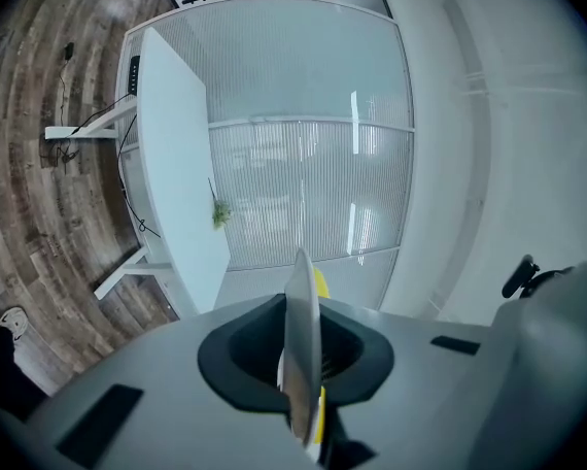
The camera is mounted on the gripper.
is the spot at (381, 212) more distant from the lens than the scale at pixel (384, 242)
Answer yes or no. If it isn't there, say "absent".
absent
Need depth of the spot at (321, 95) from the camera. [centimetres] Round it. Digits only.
77
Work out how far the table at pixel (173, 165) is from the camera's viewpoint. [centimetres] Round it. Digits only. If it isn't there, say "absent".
45
